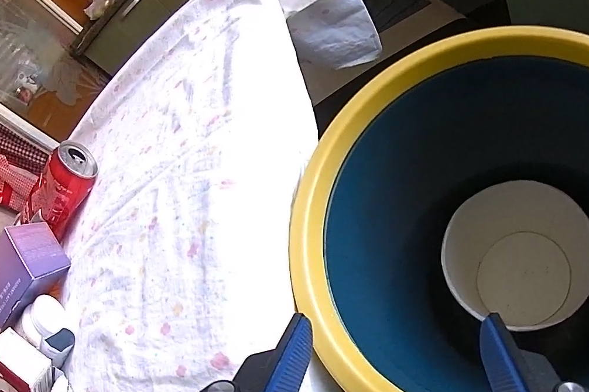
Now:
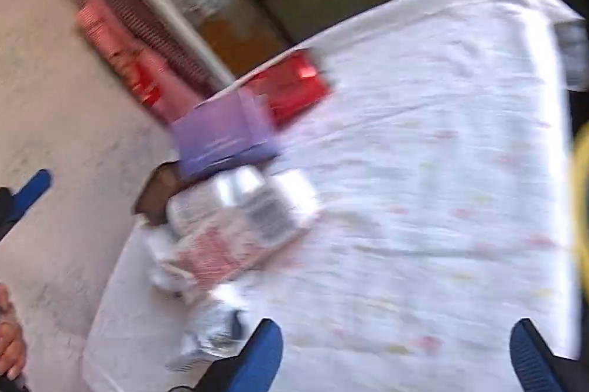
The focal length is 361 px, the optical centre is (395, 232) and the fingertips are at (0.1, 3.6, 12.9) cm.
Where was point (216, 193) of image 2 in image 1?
[25, 333]
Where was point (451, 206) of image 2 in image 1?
[158, 321]
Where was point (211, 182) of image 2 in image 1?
[20, 321]
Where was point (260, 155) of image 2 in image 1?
[47, 282]
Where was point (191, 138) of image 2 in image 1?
out of view
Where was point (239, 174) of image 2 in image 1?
[35, 308]
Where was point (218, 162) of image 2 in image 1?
[16, 304]
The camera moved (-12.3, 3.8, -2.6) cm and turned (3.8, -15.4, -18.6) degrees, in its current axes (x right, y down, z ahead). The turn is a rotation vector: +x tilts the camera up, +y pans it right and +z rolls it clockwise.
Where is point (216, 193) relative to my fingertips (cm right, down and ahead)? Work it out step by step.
In image 1: (25, 333)
Lens distortion: too large to triangulate
Depth ≈ 27.3 cm
Right of the camera ≈ -14.8 cm
Down from the camera ≈ -3.2 cm
From the fingertips = (right, down, depth) − fingertips = (-14.8, -3.2, 27.3) − (0.1, 3.6, 12.9) = (-14.9, -6.8, 14.4) cm
Would the fingertips close on that exact spot? no
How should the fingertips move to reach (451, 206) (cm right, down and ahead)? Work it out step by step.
In image 1: (158, 321)
Lens distortion: too large to triangulate
Depth ≈ 20.9 cm
Right of the camera = (x − centre x) × depth ÷ focal length = (451 − 395) × 20.9 ÷ 361 = 3.2 cm
Down from the camera = (y − centre y) × depth ÷ focal length = (206 − 232) × 20.9 ÷ 361 = -1.5 cm
From the fingertips = (right, down, depth) − fingertips = (3.2, -1.5, 20.9) − (0.1, 3.6, 12.9) = (3.1, -5.1, 8.0) cm
Would the fingertips close on that exact spot? no
